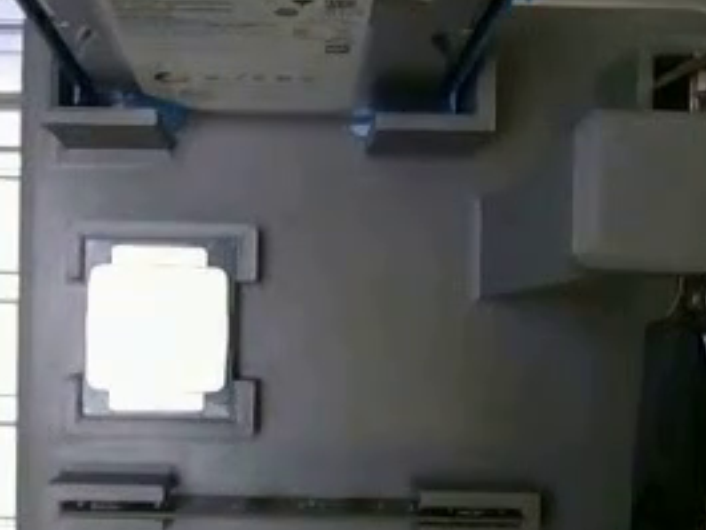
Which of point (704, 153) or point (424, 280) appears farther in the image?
point (424, 280)

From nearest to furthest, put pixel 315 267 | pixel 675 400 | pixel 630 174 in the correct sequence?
pixel 630 174 → pixel 675 400 → pixel 315 267

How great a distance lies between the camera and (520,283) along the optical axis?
27.6cm

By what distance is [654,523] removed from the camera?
0.934 ft

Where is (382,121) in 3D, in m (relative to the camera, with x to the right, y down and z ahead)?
(0.007, -0.039, 0.297)

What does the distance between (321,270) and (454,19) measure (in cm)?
10.6

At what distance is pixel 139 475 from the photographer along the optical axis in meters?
0.31

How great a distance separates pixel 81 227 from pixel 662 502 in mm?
183

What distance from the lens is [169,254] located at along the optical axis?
315 millimetres

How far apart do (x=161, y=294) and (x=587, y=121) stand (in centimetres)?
15.4

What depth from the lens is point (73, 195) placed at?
0.33 meters

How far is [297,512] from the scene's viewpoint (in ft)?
1.06

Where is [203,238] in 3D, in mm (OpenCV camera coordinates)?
(-45, -8, 316)

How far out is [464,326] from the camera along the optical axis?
12.97 inches

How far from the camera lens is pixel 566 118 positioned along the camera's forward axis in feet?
1.11

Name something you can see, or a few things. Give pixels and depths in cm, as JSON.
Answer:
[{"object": "processor chip", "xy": [158, 323], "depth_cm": 31.0}, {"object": "ram", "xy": [294, 504], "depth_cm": 32.2}, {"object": "hard drive", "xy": [262, 17], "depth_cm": 23.7}, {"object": "holder tray", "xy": [315, 390], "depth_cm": 32.5}]

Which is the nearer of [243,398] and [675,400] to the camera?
[675,400]

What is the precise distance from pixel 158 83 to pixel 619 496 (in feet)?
0.61
